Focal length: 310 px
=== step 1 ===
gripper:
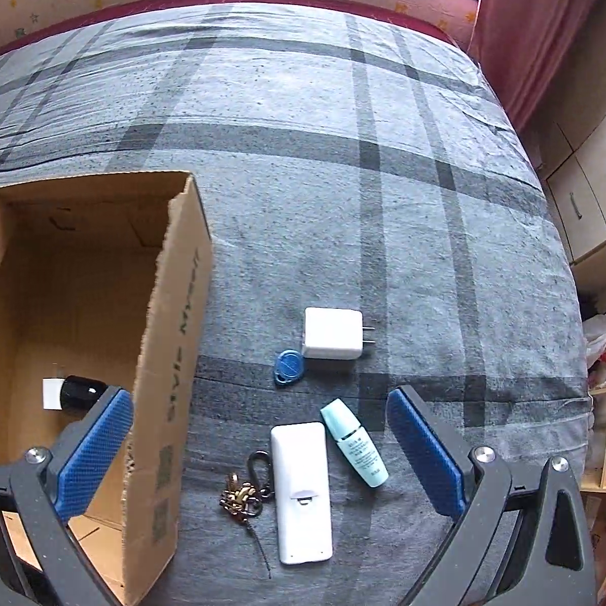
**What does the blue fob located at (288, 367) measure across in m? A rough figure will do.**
About 0.03 m

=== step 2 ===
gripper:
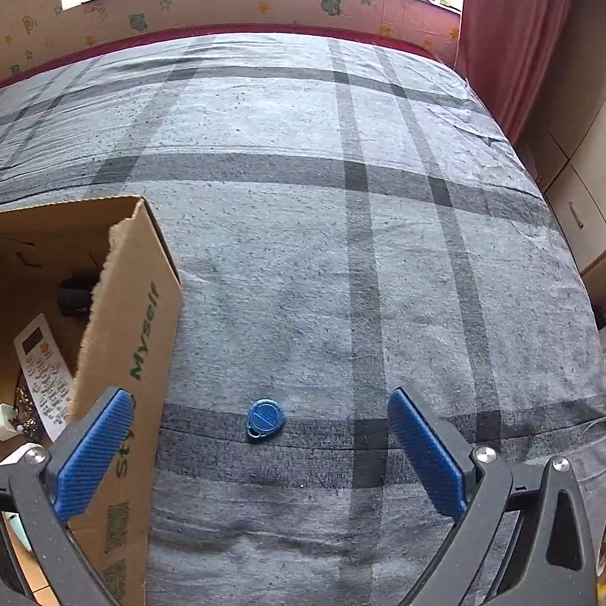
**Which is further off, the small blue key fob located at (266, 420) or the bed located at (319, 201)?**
The bed

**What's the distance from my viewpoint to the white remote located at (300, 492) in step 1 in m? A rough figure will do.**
About 0.22 m

